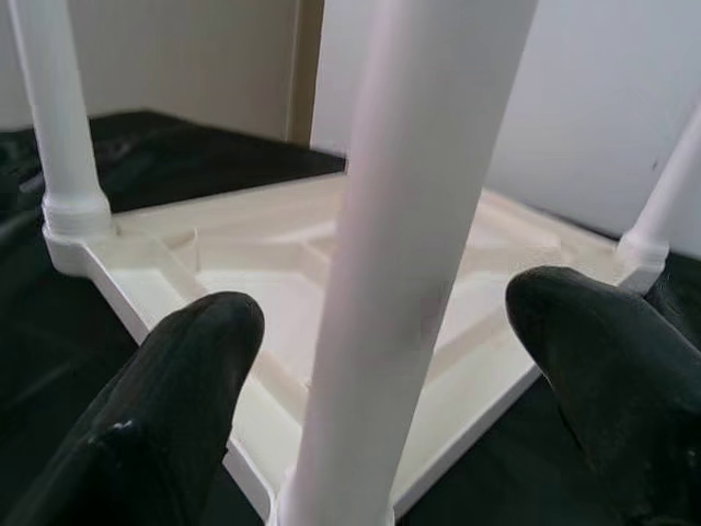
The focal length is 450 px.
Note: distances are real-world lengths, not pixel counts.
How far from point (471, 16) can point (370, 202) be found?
3.8cm

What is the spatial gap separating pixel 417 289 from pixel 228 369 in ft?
0.144

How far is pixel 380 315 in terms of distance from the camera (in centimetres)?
10.0

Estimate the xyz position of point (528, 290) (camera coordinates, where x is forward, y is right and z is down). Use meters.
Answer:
(0.091, 0.037, 0.007)

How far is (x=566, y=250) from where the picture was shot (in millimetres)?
459

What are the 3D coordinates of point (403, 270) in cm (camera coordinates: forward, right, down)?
(9.6, 1.1, 0.3)

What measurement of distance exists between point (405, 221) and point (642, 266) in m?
0.412

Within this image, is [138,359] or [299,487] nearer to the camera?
[138,359]

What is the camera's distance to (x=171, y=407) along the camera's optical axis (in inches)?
2.41

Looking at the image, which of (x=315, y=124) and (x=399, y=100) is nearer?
(x=399, y=100)

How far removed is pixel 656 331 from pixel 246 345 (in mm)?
71

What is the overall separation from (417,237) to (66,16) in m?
0.286

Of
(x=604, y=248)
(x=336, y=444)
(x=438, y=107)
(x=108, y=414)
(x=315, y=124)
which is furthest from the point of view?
(x=315, y=124)

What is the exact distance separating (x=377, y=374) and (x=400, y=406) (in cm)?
1.6

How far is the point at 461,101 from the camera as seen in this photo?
85 millimetres

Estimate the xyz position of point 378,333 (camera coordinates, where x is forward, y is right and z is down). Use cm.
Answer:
(10.1, 0.6, 1.7)

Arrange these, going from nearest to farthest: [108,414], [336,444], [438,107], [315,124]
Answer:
[108,414], [438,107], [336,444], [315,124]

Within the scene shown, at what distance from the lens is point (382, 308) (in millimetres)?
99

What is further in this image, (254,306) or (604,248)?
(604,248)

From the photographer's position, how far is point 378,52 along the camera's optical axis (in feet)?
0.282

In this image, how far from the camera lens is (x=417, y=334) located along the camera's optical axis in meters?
0.105

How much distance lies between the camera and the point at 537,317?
0.088 m

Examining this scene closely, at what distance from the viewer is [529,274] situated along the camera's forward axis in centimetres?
9.3
